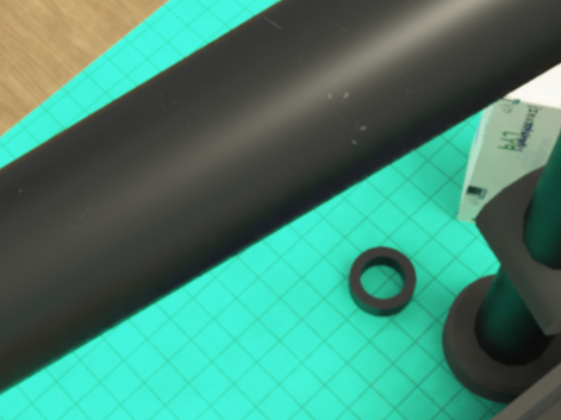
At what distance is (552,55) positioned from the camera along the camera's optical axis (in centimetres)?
24.1

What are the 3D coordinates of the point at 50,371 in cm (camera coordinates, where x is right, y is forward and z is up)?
(-16.6, 70.6, -11.7)

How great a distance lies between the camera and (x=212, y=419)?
0.689 metres

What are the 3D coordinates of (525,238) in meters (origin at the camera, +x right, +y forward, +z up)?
(0.124, 0.511, -0.015)

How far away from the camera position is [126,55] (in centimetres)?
81.4

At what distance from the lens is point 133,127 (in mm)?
230

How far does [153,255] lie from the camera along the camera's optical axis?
231mm

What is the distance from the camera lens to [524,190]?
1.701 feet

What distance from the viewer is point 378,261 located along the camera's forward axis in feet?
2.373

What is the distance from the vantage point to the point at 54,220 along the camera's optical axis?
8.89 inches

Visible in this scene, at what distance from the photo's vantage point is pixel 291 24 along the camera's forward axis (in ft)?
0.762
